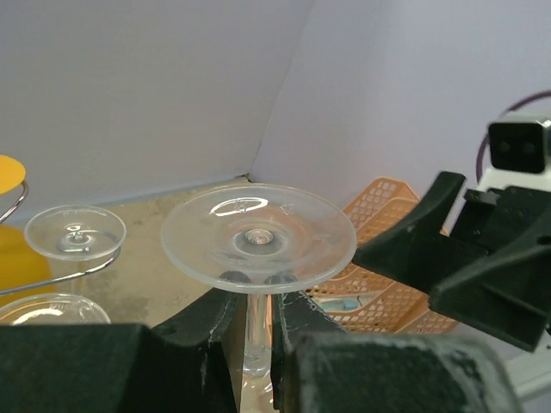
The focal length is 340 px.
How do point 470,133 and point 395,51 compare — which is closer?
point 470,133

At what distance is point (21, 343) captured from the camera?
0.032 meters

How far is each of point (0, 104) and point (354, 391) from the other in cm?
70.8

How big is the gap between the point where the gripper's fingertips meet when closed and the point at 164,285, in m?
0.573

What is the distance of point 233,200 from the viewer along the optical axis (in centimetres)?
13.7

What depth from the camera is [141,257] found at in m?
0.696

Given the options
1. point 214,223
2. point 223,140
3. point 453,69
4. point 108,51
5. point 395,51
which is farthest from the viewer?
point 223,140

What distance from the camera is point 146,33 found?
62.4 centimetres

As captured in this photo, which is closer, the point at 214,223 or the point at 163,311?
the point at 214,223

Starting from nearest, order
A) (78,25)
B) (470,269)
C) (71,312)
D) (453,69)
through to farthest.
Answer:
(470,269) → (71,312) → (78,25) → (453,69)

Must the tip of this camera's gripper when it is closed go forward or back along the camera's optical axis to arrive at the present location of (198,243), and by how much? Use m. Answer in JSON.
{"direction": "back", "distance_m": 0.038}

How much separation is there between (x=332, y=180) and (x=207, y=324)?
874 millimetres

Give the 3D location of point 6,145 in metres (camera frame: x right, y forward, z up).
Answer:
(-0.478, 0.578, 0.111)

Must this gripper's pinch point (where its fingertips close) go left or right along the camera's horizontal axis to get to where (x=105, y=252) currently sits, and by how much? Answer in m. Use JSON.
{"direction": "left", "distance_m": 0.126}

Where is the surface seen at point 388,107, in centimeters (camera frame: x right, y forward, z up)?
(25.8, 79.0, 24.1)

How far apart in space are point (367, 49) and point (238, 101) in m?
0.350

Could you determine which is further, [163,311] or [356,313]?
[356,313]

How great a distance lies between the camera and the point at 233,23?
0.738 metres

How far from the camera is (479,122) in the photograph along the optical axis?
2.230 feet

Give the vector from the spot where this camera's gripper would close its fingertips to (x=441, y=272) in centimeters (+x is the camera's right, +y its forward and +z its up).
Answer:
(13.4, 11.2, -2.4)

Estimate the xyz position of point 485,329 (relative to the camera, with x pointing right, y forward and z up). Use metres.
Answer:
(0.120, 0.192, -0.069)

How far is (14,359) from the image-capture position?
31mm

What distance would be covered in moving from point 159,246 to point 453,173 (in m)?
0.627

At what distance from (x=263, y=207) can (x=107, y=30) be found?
612 millimetres

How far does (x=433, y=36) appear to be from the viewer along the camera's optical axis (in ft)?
2.294

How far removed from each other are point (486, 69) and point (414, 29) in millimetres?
175

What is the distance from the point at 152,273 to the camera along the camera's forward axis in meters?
0.674
